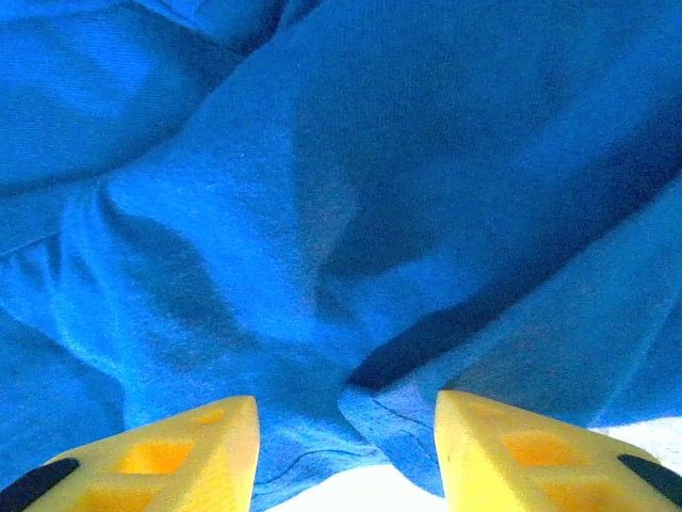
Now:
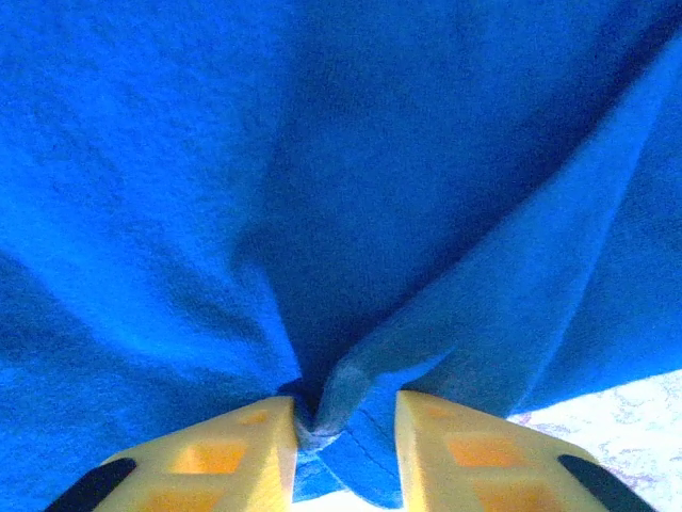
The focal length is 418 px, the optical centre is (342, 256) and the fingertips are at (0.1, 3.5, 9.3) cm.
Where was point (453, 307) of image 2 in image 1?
[537, 321]
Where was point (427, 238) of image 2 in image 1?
[517, 256]
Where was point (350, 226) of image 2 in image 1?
[444, 243]
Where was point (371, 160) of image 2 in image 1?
[468, 189]
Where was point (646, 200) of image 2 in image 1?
out of view
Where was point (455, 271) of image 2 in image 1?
[543, 288]
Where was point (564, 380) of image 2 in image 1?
[646, 400]
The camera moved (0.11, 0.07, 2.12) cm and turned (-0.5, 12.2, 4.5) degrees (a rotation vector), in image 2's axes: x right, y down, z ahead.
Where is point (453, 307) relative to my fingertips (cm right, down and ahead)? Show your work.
In image 1: (537, 321)
Lens distortion: small, but the parallax is too slight for a reliable depth
Depth ≈ 9.3 cm
Right of the camera = (x − centre x) × depth ÷ focal length = (453 − 342) × 9.3 ÷ 418 = 2.5 cm
Down from the camera = (y − centre y) × depth ÷ focal length = (307 − 256) × 9.3 ÷ 418 = 1.1 cm
Offset = (right, down, depth) − fingertips = (2.5, 1.1, 9.3) − (0.1, 3.5, 9.3) = (2.4, -2.4, 0.0) cm
Between the fingers? no
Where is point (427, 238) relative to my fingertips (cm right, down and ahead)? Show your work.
In image 1: (517, 256)
Lens distortion: small
Without the rotation = (517, 256) rotated by (0.5, -12.2, -4.5) degrees = (419, 243)
Parallax in x = 419 − 427 = -8 px, too small to triangulate
Depth ≈ 8.9 cm
Right of the camera = (x − centre x) × depth ÷ focal length = (427 − 342) × 8.9 ÷ 418 = 1.8 cm
Down from the camera = (y − centre y) × depth ÷ focal length = (238 − 256) × 8.9 ÷ 418 = -0.4 cm
Offset = (right, down, depth) − fingertips = (1.8, -0.4, 8.9) − (0.1, 3.5, 9.3) = (1.7, -3.9, -0.4) cm
Between the fingers? no
